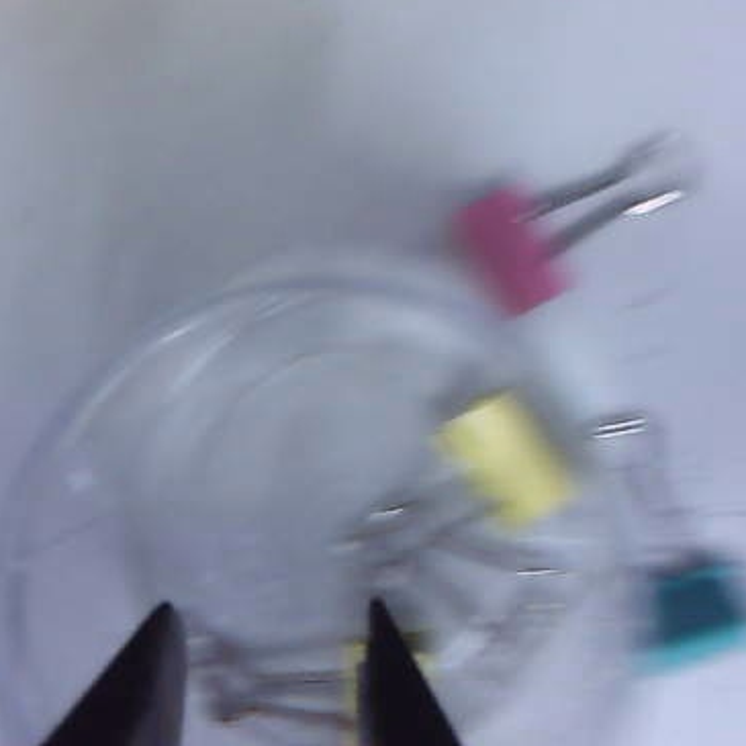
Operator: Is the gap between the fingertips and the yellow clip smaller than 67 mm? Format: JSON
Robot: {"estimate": false}
